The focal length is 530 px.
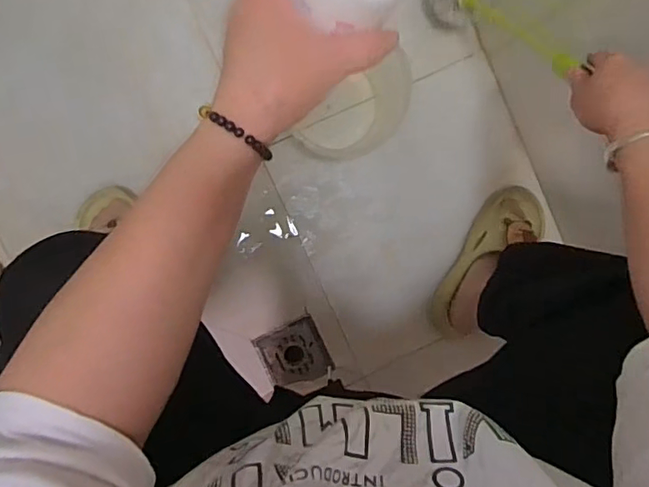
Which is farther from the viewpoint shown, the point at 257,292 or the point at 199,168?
the point at 257,292

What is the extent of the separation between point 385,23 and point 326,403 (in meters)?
0.251

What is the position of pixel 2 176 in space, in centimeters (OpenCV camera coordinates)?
(-44.9, -9.4, 74.3)

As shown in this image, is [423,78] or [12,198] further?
[423,78]

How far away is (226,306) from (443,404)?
0.517 meters

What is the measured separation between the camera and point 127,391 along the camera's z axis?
12.00 inches

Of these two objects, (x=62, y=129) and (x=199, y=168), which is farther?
(x=62, y=129)

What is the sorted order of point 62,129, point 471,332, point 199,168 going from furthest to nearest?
point 471,332 > point 62,129 > point 199,168

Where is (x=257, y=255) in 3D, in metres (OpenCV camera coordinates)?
(-0.102, 0.018, 0.817)

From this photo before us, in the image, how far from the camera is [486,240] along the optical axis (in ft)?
2.629

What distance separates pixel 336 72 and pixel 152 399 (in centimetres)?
22.8

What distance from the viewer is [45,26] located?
2.456ft

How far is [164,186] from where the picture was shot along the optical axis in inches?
11.76

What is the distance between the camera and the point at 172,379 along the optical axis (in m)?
0.345

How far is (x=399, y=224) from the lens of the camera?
876 millimetres

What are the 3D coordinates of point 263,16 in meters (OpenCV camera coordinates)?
(-0.035, -0.132, 0.309)

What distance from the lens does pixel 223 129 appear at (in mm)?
294

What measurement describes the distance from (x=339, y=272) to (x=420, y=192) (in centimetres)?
18.8

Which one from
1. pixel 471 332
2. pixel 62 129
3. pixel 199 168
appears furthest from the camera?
pixel 471 332

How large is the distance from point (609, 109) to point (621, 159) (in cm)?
5.0

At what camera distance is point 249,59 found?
30.3 cm

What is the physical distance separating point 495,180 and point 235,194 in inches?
25.27

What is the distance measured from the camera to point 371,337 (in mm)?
862
